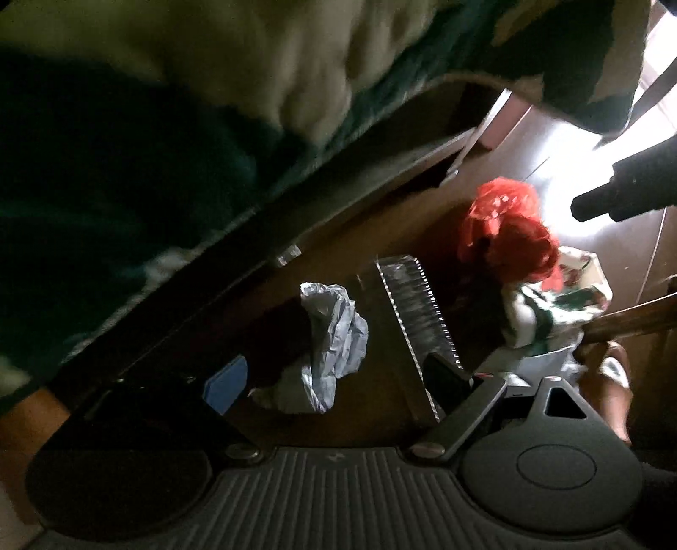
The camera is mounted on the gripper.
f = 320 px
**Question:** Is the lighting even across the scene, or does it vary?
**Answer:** It varies, with a bright glare at the upper right and deep shadow over much of the rest.

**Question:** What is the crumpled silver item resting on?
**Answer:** a dark brown surface

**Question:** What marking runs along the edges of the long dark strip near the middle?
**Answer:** A row of small, pale, dash-like marks runs along its edges.

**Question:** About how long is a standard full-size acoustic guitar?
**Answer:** A standard full-size acoustic guitar is about one metre long.

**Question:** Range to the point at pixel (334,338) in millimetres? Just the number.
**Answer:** 262

